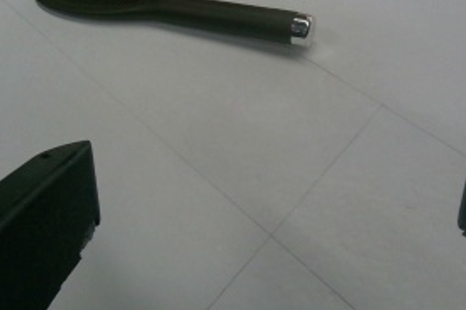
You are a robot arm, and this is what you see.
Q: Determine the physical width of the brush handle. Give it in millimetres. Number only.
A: 17
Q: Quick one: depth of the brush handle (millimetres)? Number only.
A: 211
